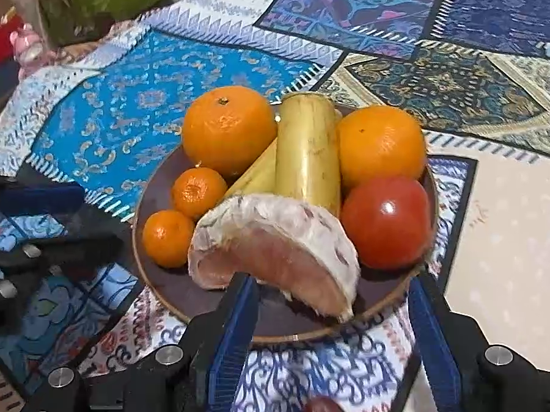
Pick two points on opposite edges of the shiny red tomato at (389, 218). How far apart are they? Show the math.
True size ≈ 4.8 cm
Edges: (371, 179), (411, 265)
Size in pixels = sqrt((411 - 371)^2 + (265 - 179)^2) = 95 px
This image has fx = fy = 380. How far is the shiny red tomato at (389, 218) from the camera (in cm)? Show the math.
Distance from the camera = focal length * true size / size in pixels = 380 * 4.8 / 95 = 19.2 cm
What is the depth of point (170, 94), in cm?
34.8
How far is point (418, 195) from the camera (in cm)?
18.3
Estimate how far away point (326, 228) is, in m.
0.150
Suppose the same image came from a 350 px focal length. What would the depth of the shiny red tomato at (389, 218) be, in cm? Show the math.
Distance from the camera = focal length * true size / size in pixels = 350 * 4.8 / 95 = 17.7 cm
